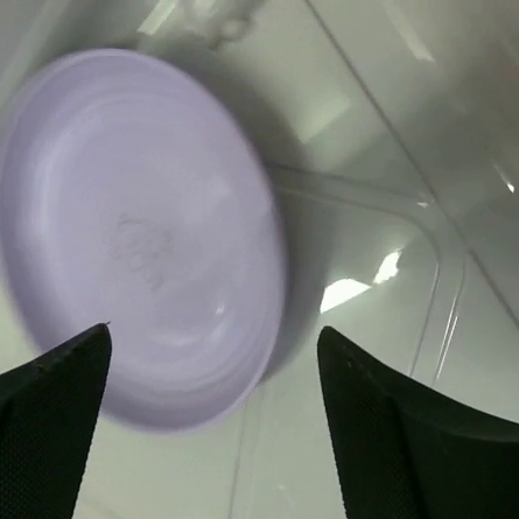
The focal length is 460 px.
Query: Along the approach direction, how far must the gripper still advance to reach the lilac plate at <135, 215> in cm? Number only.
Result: 10.7
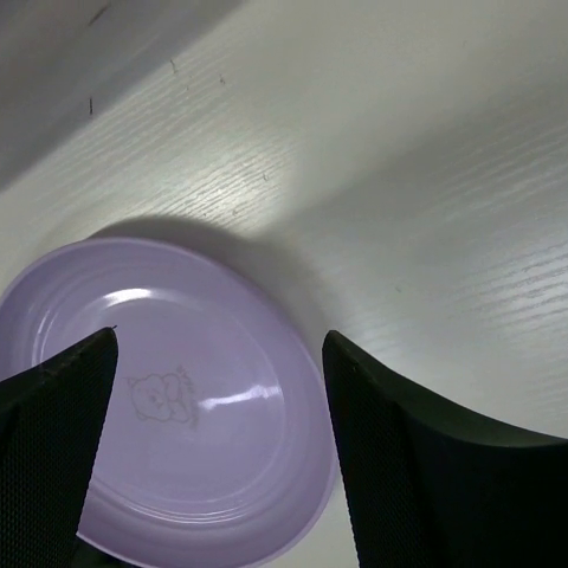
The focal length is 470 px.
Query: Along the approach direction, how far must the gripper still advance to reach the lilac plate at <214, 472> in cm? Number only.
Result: 0.7
